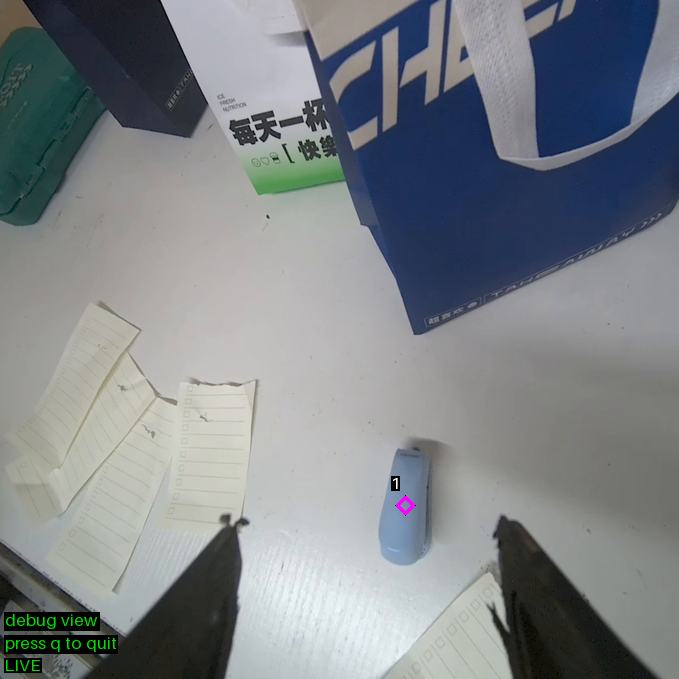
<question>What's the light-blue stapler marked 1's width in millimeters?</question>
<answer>29 millimetres</answer>
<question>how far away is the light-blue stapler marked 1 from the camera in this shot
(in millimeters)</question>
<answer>227 millimetres</answer>
